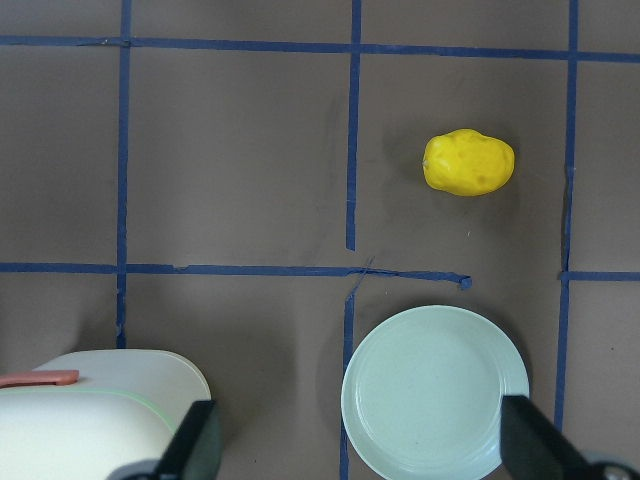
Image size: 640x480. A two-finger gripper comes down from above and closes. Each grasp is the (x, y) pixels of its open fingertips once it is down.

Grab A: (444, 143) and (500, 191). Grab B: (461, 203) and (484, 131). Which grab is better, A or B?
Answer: B

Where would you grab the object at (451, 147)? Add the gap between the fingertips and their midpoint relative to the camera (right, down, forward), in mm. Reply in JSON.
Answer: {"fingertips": [[451, 204], [477, 125]], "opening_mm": 86, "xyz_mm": [145, -75, 485]}

